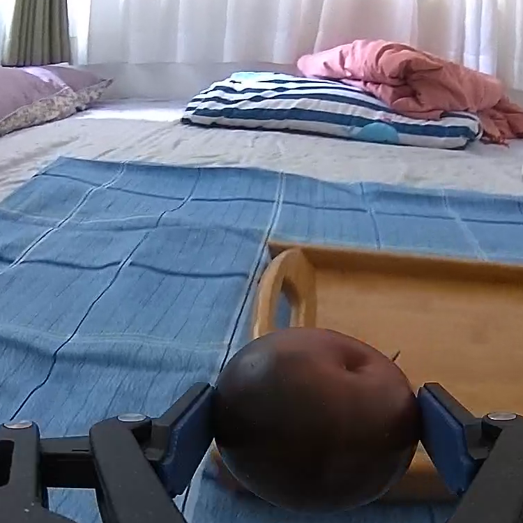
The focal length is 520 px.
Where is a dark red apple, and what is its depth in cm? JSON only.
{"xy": [316, 420], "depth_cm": 12.0}
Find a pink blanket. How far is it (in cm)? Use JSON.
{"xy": [413, 85], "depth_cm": 116.5}
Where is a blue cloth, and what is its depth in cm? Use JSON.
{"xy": [44, 280], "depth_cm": 37.8}
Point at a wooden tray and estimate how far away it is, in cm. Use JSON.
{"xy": [497, 315], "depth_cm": 38.5}
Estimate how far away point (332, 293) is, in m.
0.398
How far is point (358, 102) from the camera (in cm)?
118.1
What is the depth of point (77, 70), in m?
1.467
